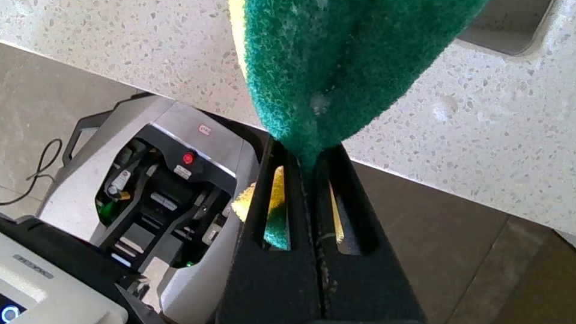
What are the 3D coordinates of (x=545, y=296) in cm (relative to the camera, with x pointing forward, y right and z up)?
(135.4, 87.4, -45.5)

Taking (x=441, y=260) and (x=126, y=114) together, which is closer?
(x=126, y=114)

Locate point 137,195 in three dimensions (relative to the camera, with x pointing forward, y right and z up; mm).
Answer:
(1062, -424, -96)

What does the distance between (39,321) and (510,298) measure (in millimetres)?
1627

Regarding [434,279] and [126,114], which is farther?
[434,279]

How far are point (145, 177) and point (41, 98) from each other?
1.985 ft

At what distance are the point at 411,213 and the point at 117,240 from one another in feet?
3.25

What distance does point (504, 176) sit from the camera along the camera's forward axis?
0.29 meters

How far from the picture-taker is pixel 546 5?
25.9 cm

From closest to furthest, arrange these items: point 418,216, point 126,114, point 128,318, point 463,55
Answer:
point 463,55, point 128,318, point 126,114, point 418,216

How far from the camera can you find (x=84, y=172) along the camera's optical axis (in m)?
1.07

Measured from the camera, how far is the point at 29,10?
0.876 ft

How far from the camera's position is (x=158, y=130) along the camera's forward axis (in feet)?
3.29

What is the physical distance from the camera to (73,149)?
1.11m

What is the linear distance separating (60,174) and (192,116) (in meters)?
0.47

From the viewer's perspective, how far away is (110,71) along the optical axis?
28.1cm

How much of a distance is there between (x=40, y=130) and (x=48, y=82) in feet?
0.68

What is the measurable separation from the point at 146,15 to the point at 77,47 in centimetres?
6.0

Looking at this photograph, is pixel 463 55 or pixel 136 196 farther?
pixel 136 196

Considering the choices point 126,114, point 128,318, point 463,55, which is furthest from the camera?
point 126,114

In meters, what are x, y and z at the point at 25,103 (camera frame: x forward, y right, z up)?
(1.363, -0.974, 0.215)

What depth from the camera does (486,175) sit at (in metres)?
0.29

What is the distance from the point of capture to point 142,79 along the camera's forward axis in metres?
0.28
